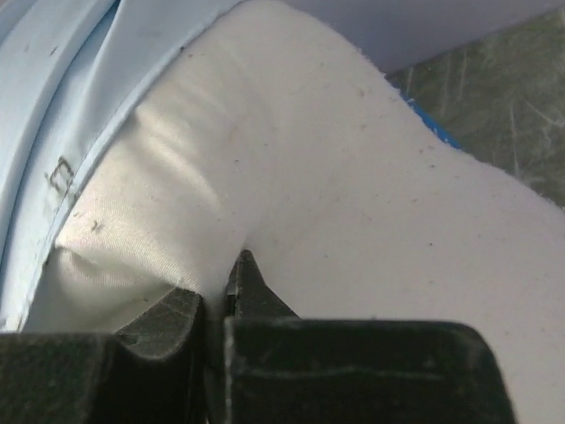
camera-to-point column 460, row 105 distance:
50.8 cm
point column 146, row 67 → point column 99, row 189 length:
4.2 cm
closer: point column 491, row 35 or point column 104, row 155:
point column 104, row 155
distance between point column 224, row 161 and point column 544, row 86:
46.0 cm
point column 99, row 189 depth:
12.6 cm
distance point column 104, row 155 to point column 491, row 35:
53.1 cm
